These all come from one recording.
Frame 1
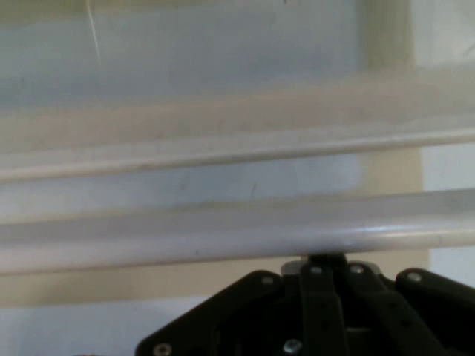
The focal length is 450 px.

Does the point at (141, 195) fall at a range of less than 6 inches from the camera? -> No
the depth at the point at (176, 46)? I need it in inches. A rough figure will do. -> Approx. 14 inches
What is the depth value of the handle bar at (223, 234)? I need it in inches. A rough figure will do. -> Approx. 7 inches
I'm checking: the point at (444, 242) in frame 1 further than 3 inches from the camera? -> Yes
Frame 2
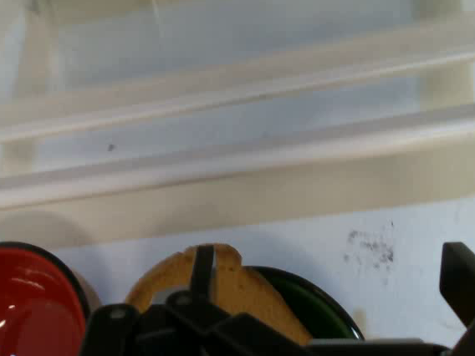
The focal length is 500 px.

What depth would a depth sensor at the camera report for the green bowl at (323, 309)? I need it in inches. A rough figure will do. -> Approx. 13 inches
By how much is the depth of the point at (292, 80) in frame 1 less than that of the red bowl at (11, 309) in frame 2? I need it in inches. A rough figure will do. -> 4 inches
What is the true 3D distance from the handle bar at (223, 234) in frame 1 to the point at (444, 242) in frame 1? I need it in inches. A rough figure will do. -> Approx. 3 inches
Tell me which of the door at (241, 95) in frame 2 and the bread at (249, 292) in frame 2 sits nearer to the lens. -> The door
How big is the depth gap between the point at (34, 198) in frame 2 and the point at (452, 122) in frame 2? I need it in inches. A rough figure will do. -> Approx. 2 inches
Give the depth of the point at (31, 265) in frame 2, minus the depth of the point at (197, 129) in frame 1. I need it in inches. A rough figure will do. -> 9 inches
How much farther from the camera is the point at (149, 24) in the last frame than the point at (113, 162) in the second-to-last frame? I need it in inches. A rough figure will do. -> 13 inches
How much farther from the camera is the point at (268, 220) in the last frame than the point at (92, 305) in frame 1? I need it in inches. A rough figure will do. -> 4 inches
